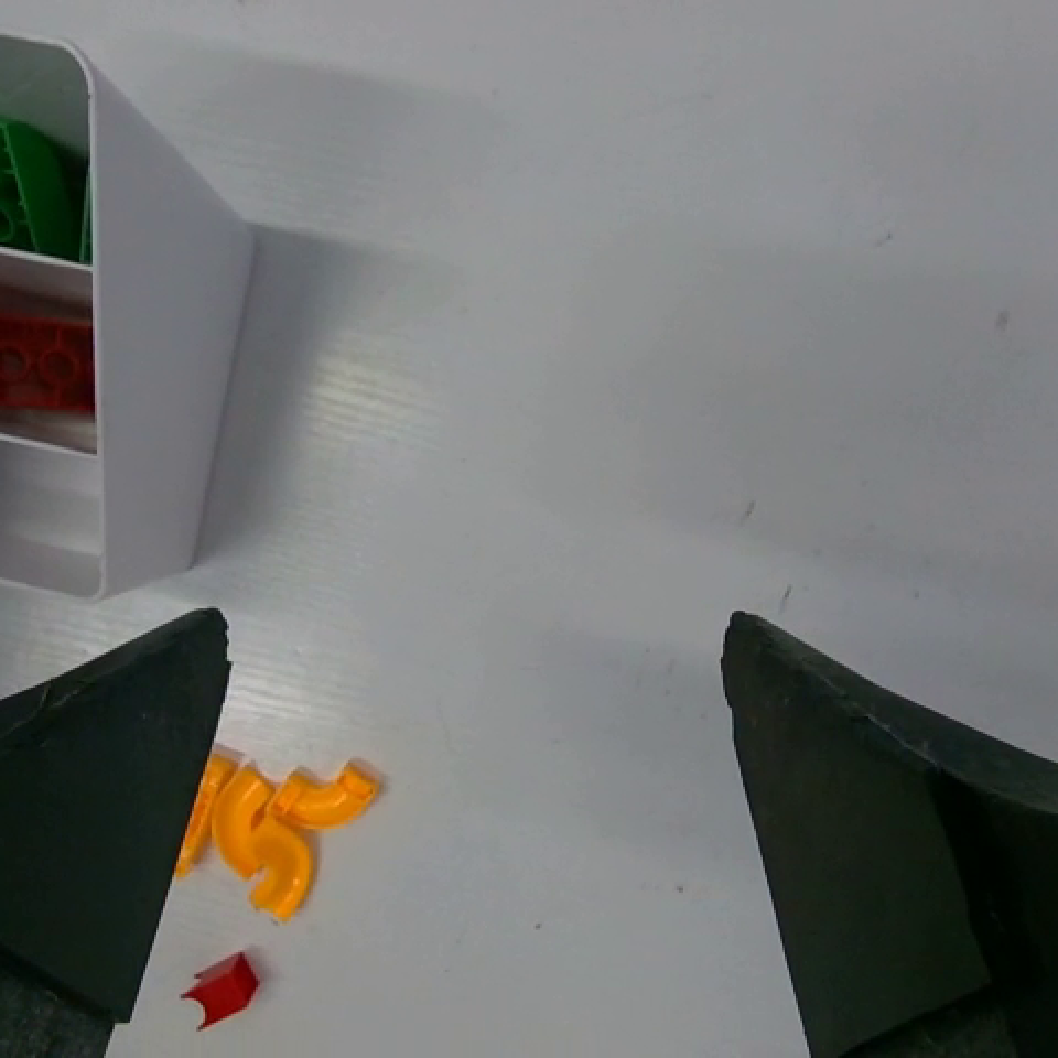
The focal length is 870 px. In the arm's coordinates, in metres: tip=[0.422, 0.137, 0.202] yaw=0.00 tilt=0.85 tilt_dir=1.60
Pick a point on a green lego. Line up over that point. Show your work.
Green lego: at (3, 179)
Spot straight below the gripper: (515, 561)
Error right in the image ≈ -0.159 m
Error up in the image ≈ 0.125 m
Image right, in the arm's axes = (cos(yaw), sin(yaw)) = (cos(0.00), sin(0.00)) = (1.000, 0.000)
Image up, in the arm's axes = (-sin(yaw), cos(yaw)) = (0.000, 1.000)
Move = error right × image right + error up × image up = -0.159 × (1.000, 0.000) + 0.125 × (0.000, 1.000) = (-0.159, 0.125) m
Goal = tip + move = (0.422, 0.137) + (-0.159, 0.125) = (0.263, 0.262) m
Length of the move = √((-0.159)² + 0.125²) = 0.202 m
Already lined up (within 0.02 m)? 0.202 ≥ 0.02, so no
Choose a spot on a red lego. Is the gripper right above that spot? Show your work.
Red lego: at (29, 360)
Spot straight below the gripper: (515, 561)
Error right in the image ≈ -0.167 m
Error up in the image ≈ 0.073 m
Image right, in the arm's axes = (cos(yaw), sin(yaw)) = (cos(0.00), sin(0.00)) = (1.000, 0.000)
Image up, in the arm's axes = (-sin(yaw), cos(yaw)) = (0.000, 1.000)
Move = error right × image right + error up × image up = -0.167 × (1.000, 0.000) + 0.073 × (0.000, 1.000) = (-0.167, 0.073) m
Goal = tip + move = (0.422, 0.137) + (-0.167, 0.073) = (0.255, 0.210) m
Length of the move = √((-0.167)² + 0.073²) = 0.182 m
Lined up (within 0.02 m)? 0.182 ≥ 0.02, so no
